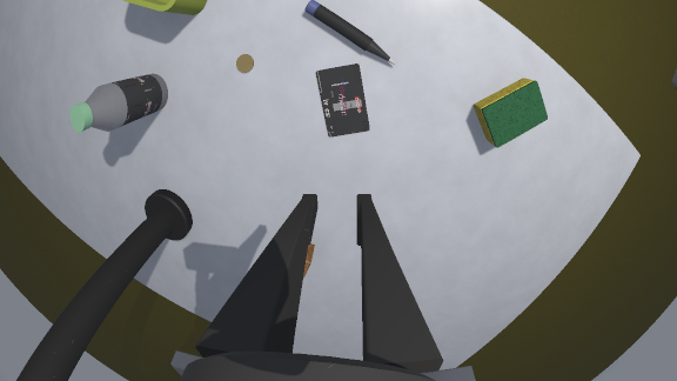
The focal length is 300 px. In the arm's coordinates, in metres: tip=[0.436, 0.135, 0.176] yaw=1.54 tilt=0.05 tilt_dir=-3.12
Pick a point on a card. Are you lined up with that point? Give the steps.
Card: at (343, 100)
Going straight down, the gripper lands at: (348, 117)
Error right in the image ≈ -0.006 m
Error up in the image ≈ 0.022 m
Image right, in the arm's axes = (cos(yaw), sin(yaw)) = (cos(1.54), sin(1.54)) = (0.031, 1.000)
Image up, in the arm's axes = (-sin(yaw), cos(yaw)) = (-1.000, 0.031)
Move = error right × image right + error up × image up = -0.006 × (0.031, 1.000) + 0.022 × (-1.000, 0.031) = (-0.022, -0.005) m
Goal = tip + move = (0.436, 0.135) + (-0.022, -0.005) = (0.414, 0.130) m
Length of the move = √((-0.022)² + (-0.005)²) = 0.023 m
Lined up (within 0.02 m)? 0.023 ≥ 0.02, so no
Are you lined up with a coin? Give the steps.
Coin: at (245, 62)
Going straight down, the gripper lands at: (348, 117)
Error right in the image ≈ -0.130 m
Error up in the image ≈ 0.074 m
Image right, in the arm's axes = (cos(yaw), sin(yaw)) = (cos(1.54), sin(1.54)) = (0.031, 1.000)
Image up, in the arm's axes = (-sin(yaw), cos(yaw)) = (-1.000, 0.031)
Move = error right × image right + error up × image up = -0.130 × (0.031, 1.000) + 0.074 × (-1.000, 0.031) = (-0.078, -0.128) m
Goal = tip + move = (0.436, 0.135) + (-0.078, -0.128) = (0.358, 0.007) m
Length of the move = √((-0.078)² + (-0.128)²) = 0.150 m
Lined up (within 0.02 m)? 0.150 ≥ 0.02, so no
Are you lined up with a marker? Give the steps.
Marker: at (346, 29)
Going straight down, the gripper lands at: (348, 117)
Error right in the image ≈ -0.002 m
Error up in the image ≈ 0.108 m
Image right, in the arm's axes = (cos(yaw), sin(yaw)) = (cos(1.54), sin(1.54)) = (0.031, 1.000)
Image up, in the arm's axes = (-sin(yaw), cos(yaw)) = (-1.000, 0.031)
Move = error right × image right + error up × image up = -0.002 × (0.031, 1.000) + 0.108 × (-1.000, 0.031) = (-0.108, 0.001) m
Goal = tip + move = (0.436, 0.135) + (-0.108, 0.001) = (0.328, 0.136) m
Length of the move = √((-0.108)² + 0.001²) = 0.108 m
Lined up (within 0.02 m)? 0.108 ≥ 0.02, so no
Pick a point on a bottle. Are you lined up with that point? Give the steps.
Bottle: at (120, 104)
Going straight down, the gripper lands at: (348, 117)
Error right in the image ≈ -0.258 m
Error up in the image ≈ 0.048 m
Image right, in the arm's axes = (cos(yaw), sin(yaw)) = (cos(1.54), sin(1.54)) = (0.031, 1.000)
Image up, in the arm's axes = (-sin(yaw), cos(yaw)) = (-1.000, 0.031)
Move = error right × image right + error up × image up = -0.258 × (0.031, 1.000) + 0.048 × (-1.000, 0.031) = (-0.056, -0.257) m
Goal = tip + move = (0.436, 0.135) + (-0.056, -0.257) = (0.380, -0.122) m
Length of the move = √((-0.056)² + (-0.257)²) = 0.263 m
Lined up (within 0.02 m)? 0.263 ≥ 0.02, so no
